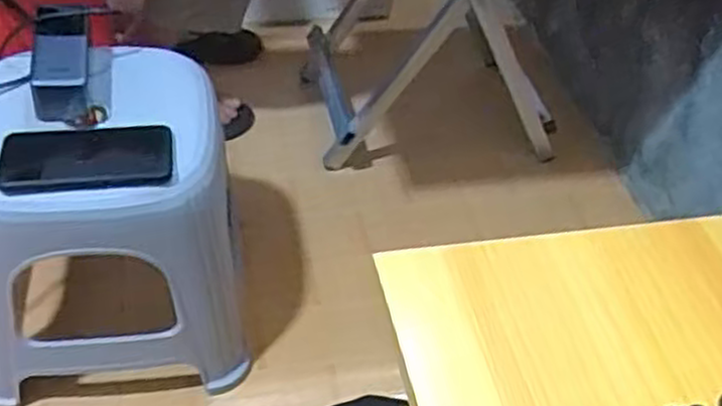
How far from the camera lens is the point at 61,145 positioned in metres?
0.744

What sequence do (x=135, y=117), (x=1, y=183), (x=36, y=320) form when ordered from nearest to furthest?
1. (x=1, y=183)
2. (x=135, y=117)
3. (x=36, y=320)

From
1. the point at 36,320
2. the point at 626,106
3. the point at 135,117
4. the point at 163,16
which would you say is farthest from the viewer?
the point at 626,106

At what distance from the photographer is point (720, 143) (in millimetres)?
1052

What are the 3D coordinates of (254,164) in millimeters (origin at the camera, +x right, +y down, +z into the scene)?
(-164, -59, 1196)

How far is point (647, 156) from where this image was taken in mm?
1185

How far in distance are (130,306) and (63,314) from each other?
0.274 ft

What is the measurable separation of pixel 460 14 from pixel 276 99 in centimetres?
40.3

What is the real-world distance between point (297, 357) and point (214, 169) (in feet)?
0.934

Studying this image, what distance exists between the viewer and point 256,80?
4.482 ft

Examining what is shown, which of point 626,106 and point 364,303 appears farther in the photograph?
point 626,106

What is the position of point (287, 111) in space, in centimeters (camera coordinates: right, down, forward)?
(-12.2, -15.2, 129.4)

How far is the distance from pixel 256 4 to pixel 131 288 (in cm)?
62.5

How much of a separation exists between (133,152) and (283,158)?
0.483 meters

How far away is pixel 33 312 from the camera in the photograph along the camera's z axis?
0.989 m

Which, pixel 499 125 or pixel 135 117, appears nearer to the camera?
pixel 135 117

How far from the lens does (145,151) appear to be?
0.743 meters

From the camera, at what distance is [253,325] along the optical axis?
3.283ft

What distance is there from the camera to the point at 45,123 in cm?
77.0

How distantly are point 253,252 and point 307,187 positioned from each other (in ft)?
0.492

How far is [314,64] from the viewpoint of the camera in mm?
1376

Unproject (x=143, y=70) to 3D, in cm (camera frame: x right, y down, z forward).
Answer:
(-24.0, -14.7, 85.4)

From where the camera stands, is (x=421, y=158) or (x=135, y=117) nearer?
(x=135, y=117)
